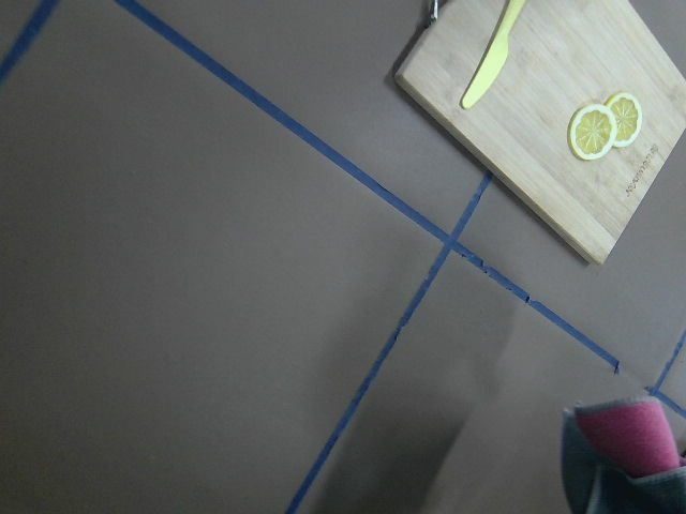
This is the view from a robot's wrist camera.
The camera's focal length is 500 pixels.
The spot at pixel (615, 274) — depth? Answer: 61.1 cm
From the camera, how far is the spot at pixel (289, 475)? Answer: 49.8 cm
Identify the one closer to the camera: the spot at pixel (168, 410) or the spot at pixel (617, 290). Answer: the spot at pixel (168, 410)
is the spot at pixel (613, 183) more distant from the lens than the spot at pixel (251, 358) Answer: yes
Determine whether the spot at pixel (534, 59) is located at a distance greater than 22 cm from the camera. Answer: yes
